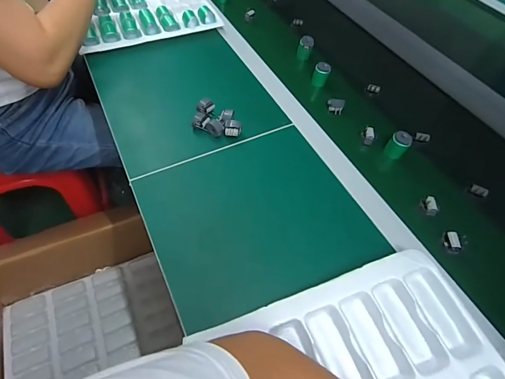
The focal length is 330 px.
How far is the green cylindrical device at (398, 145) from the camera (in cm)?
55.6
